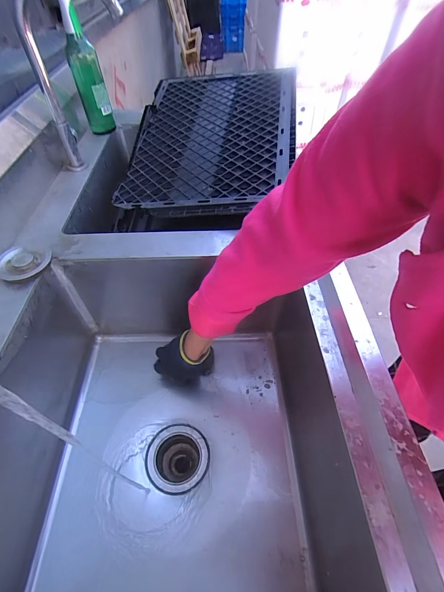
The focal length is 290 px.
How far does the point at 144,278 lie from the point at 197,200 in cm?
17.6

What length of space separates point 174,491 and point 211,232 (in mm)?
450

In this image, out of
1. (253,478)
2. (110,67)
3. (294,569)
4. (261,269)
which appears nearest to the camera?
(261,269)

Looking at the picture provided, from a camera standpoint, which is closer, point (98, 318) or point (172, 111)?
point (98, 318)

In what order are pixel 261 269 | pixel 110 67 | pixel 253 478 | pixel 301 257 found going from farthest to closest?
1. pixel 110 67
2. pixel 253 478
3. pixel 261 269
4. pixel 301 257

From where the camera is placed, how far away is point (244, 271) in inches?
13.60

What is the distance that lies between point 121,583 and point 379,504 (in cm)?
37.9

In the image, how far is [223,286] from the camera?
376mm

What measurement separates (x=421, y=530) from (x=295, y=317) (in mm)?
432

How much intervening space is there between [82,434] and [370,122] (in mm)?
605

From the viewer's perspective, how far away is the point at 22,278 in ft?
1.452

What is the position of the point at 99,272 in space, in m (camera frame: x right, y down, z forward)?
(-0.216, -0.040, 0.509)

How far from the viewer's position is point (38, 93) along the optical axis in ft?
1.911

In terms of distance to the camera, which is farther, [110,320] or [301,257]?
[110,320]

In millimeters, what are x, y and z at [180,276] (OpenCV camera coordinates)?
(-76, -35, 528)

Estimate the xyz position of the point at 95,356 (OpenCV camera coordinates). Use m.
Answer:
(-0.279, 0.134, 0.627)

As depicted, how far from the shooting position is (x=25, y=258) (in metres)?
0.457

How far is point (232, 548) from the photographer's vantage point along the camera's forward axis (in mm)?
425

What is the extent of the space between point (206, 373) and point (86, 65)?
2.477 feet

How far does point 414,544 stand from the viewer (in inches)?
9.65

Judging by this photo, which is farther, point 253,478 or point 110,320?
point 110,320

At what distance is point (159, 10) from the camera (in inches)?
65.80

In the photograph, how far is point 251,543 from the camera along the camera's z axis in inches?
16.87
